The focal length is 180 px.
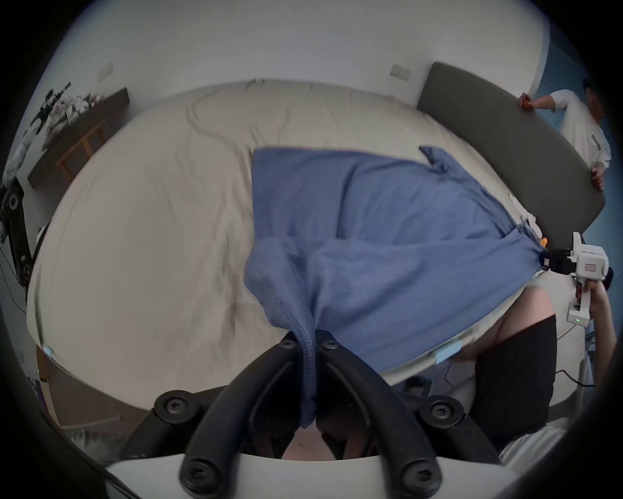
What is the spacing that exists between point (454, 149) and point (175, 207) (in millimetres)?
1002

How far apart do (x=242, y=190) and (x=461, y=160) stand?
2.613ft

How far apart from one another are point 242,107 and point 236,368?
0.705 metres

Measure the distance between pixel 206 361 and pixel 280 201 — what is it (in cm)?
21.3

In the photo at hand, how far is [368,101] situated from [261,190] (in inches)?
36.15

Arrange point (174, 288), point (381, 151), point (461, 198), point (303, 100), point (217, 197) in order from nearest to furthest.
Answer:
point (174, 288) < point (217, 197) < point (461, 198) < point (381, 151) < point (303, 100)

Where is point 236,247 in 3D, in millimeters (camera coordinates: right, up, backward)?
(-91, 4, -211)

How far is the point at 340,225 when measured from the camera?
235 mm

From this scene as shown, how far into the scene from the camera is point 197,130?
371mm

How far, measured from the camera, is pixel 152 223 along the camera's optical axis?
210 mm

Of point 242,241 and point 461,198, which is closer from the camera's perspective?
point 242,241

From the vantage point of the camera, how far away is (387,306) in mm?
177

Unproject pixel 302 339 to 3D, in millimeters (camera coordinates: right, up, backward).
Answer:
(-5, -46, -89)

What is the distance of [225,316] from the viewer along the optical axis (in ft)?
0.557

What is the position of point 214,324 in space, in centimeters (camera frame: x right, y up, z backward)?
(-10.0, -7.6, -16.3)

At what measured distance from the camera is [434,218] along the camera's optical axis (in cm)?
26.7

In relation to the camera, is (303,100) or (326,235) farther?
(303,100)

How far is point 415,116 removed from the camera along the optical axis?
77.9 cm

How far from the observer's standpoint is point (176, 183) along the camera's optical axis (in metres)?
0.257

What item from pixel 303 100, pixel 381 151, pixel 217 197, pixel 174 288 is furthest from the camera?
pixel 303 100

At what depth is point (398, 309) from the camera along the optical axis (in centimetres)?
17.6

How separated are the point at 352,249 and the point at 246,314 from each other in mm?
137

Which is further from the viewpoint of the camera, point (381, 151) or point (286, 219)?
point (381, 151)
